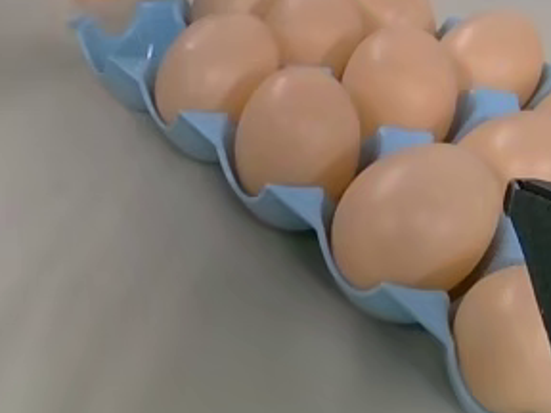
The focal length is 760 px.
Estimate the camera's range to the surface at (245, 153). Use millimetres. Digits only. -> 245
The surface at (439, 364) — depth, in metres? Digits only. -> 0.231
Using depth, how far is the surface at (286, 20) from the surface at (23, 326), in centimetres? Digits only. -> 15.5
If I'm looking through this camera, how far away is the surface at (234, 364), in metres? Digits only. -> 0.221
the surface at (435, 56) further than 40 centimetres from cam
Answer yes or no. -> no
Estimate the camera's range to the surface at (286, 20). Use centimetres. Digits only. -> 29.6
